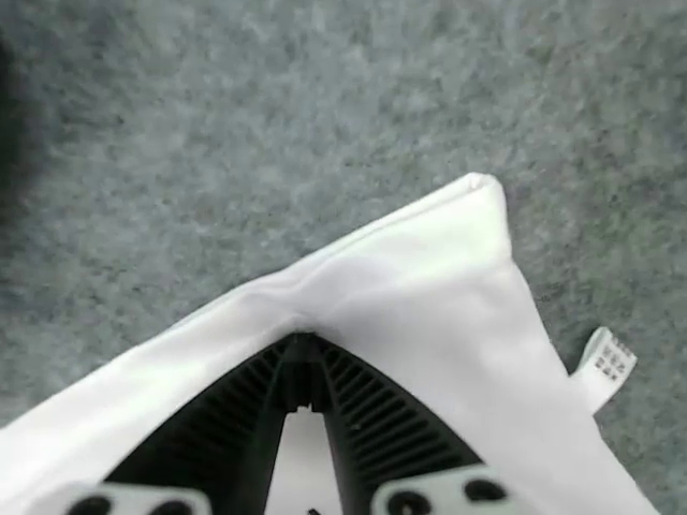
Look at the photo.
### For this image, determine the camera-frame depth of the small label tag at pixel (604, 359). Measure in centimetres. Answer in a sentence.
In camera coordinates, the small label tag at pixel (604, 359) has a depth of 12.1 cm.

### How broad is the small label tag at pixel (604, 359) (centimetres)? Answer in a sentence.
The width across the small label tag at pixel (604, 359) works out to 1.4 cm.

